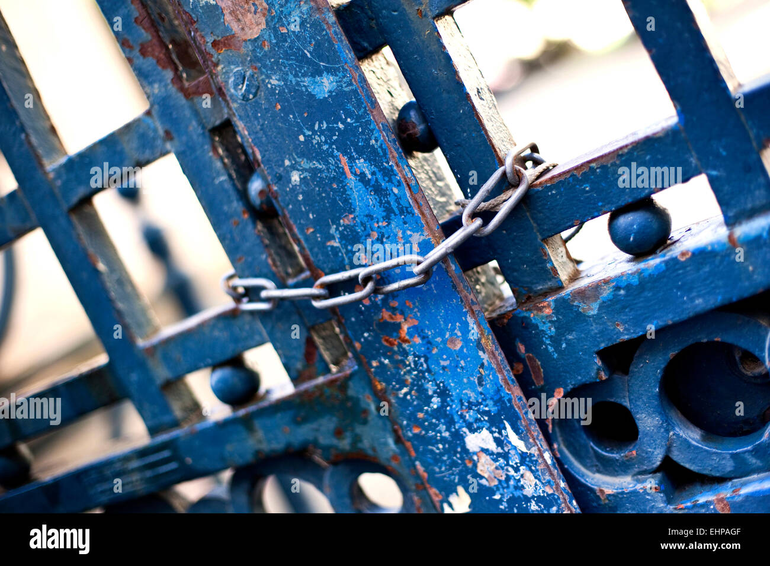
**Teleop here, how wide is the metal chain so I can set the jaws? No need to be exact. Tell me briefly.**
0.02 meters or so.

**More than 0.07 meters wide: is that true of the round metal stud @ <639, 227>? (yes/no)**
No.

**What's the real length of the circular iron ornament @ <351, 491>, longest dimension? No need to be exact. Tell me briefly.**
Somewhere around 0.07 meters.

